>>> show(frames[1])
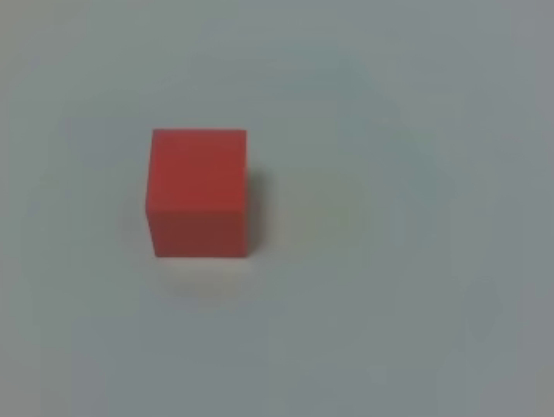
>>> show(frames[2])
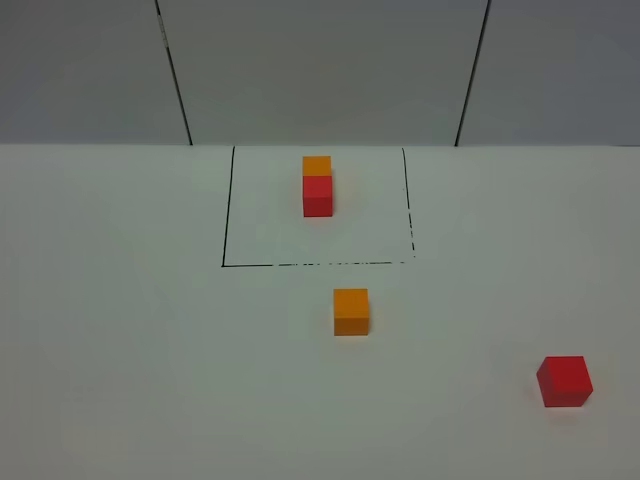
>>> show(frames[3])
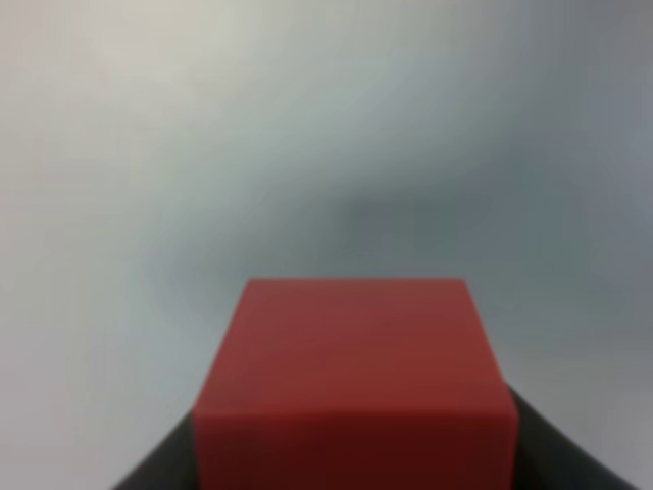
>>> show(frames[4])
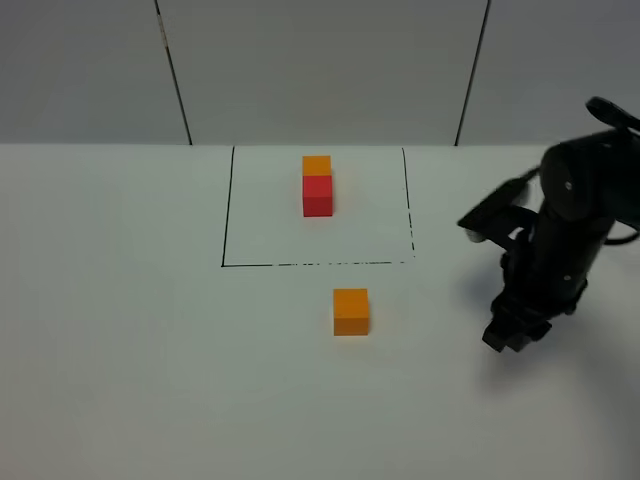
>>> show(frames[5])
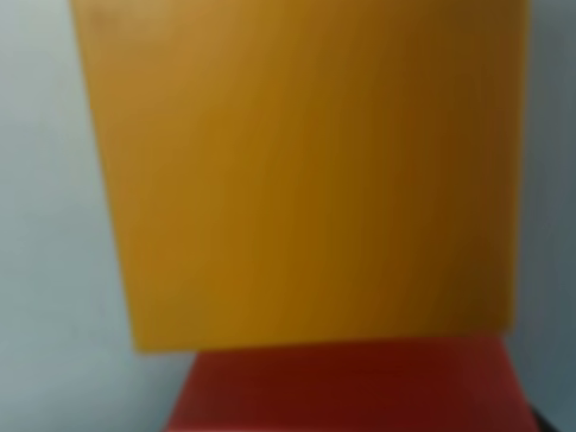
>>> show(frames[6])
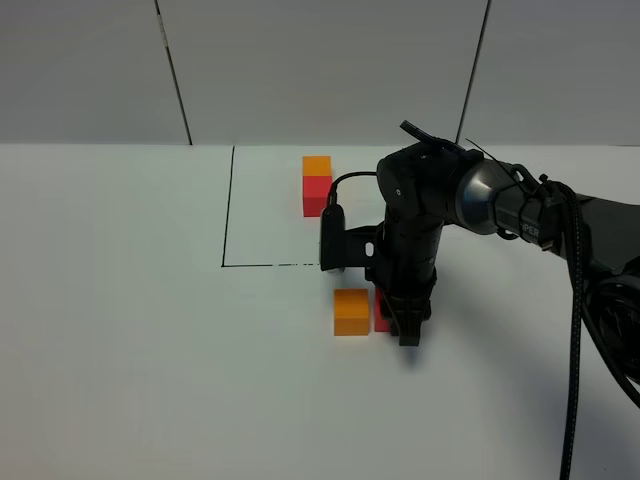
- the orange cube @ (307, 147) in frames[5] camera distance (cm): 7.2
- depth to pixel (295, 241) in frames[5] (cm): 7.6
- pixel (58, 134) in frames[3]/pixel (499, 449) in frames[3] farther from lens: pixel (58, 134) in frames[3]
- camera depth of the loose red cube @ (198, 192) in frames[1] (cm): 33.7
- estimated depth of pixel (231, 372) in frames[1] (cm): 34.0
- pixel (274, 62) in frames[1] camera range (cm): 42.6
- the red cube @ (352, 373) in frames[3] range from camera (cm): 9.3
